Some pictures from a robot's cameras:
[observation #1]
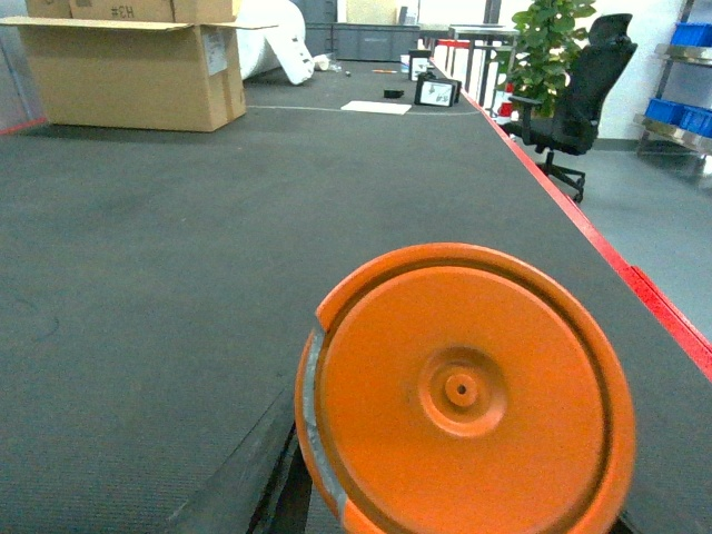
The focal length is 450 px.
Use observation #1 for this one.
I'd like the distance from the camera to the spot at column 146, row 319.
471 millimetres

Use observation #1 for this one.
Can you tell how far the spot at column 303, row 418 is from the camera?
68 millimetres

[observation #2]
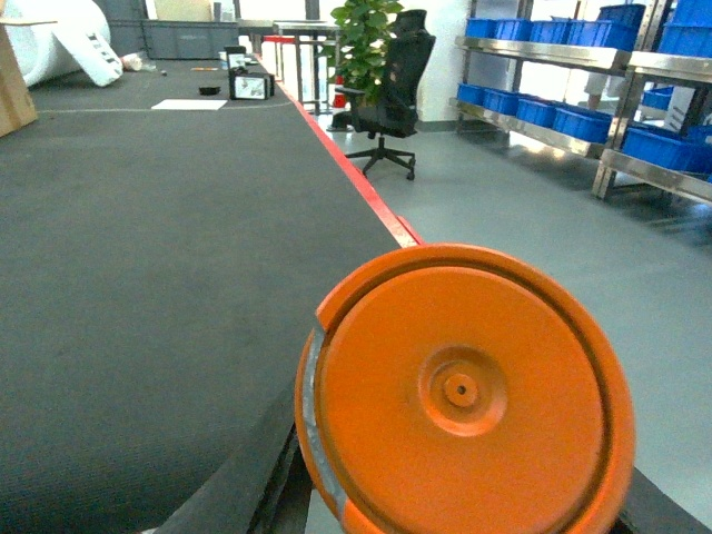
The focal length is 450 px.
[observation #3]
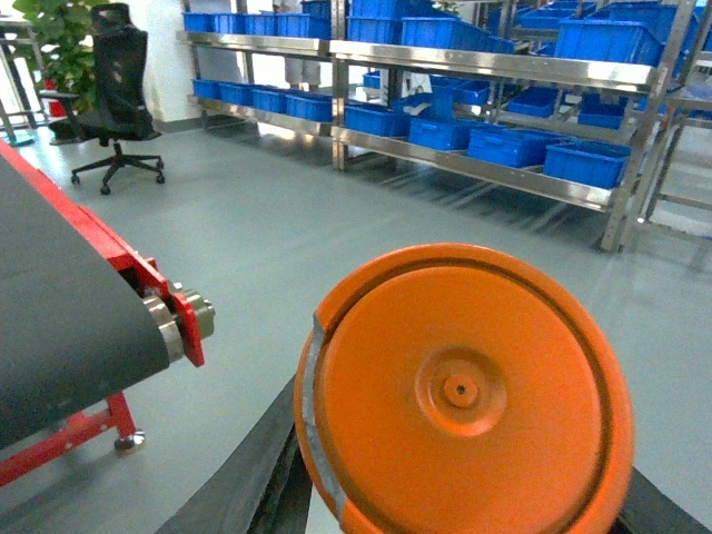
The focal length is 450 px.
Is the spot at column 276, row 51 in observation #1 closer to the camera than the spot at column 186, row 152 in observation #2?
No

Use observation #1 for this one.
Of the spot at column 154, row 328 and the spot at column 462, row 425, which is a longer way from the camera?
The spot at column 154, row 328

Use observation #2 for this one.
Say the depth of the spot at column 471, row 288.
65 millimetres

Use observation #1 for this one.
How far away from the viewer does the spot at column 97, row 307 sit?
487 millimetres

